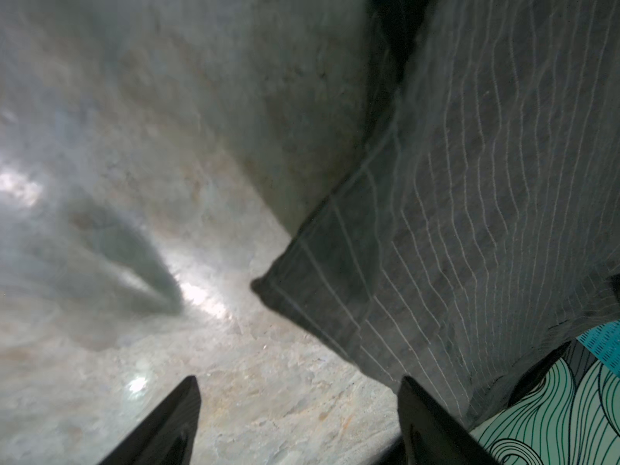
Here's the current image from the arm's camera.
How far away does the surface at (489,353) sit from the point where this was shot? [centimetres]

From the lens, the surface at (489,353) is about 32.8 cm away.

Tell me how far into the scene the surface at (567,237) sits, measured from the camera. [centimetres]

The surface at (567,237) sits 25.9 cm from the camera.

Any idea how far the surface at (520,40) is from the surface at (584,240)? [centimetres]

The real-world distance between the surface at (520,40) and the surface at (584,240) is approximately 29.0 cm.

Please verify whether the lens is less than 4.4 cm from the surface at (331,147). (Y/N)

N

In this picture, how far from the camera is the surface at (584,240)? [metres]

Measured from the camera, the surface at (584,240) is 0.294 m away.

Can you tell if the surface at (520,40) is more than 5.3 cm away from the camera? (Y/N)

Y

